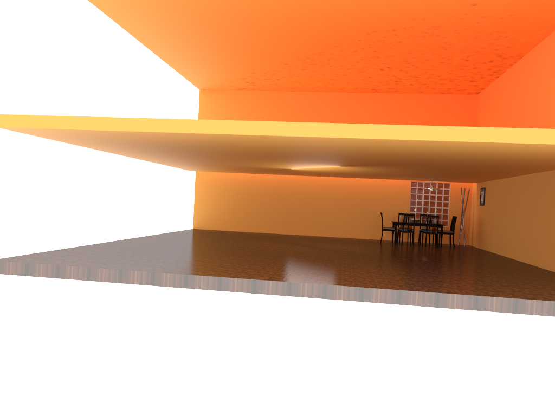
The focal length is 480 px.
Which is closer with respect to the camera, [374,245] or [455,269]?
[455,269]

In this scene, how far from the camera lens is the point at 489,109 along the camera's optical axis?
12.1 metres

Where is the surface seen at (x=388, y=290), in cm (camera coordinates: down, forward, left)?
(95, 550, -127)

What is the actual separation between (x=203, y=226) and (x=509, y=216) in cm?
832

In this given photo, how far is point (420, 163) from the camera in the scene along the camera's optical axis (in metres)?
8.17

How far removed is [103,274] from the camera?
5970 millimetres

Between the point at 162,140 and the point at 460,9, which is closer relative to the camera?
the point at 162,140

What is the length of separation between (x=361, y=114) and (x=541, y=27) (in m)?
5.90

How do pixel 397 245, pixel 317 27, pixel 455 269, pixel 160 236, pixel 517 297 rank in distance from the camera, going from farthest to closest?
1. pixel 397 245
2. pixel 160 236
3. pixel 317 27
4. pixel 455 269
5. pixel 517 297

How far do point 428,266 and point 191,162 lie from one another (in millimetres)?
5457

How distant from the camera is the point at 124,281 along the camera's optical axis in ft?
19.5

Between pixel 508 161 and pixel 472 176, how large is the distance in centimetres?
349

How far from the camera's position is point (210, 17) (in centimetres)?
863

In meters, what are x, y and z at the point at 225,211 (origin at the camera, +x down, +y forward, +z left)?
(0.11, 14.37, 1.56)

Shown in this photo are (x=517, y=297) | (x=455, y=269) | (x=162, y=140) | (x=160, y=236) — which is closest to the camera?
(x=517, y=297)

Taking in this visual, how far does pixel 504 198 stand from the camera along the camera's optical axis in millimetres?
10681

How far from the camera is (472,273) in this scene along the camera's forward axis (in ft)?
24.0

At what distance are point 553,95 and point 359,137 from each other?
4948 mm

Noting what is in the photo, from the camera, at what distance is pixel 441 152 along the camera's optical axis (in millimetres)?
6488

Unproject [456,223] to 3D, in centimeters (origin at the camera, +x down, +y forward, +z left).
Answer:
(45, 1346, -500)

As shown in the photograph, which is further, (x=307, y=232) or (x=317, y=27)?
(x=307, y=232)

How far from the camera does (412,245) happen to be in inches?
482

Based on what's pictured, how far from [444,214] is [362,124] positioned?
350 inches
